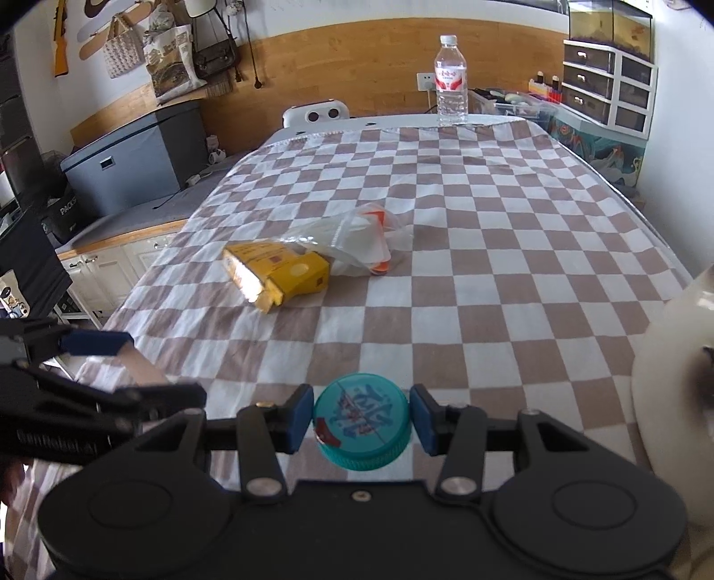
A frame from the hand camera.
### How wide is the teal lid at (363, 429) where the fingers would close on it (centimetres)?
3.8cm wide.

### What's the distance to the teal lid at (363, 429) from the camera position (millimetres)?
Roughly 125mm.

